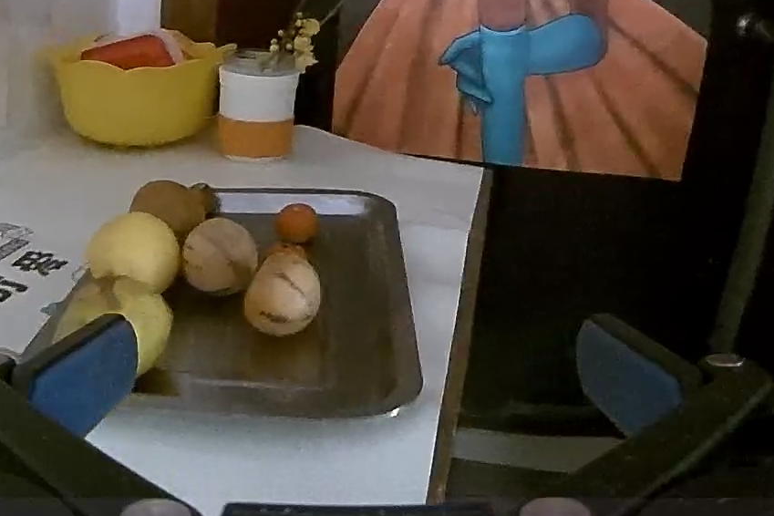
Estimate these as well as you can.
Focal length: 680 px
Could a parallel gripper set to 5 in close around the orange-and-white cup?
Yes
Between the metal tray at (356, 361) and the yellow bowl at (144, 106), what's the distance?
About 16.2 in
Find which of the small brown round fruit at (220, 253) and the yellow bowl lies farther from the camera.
The yellow bowl
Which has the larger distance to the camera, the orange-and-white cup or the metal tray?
The orange-and-white cup
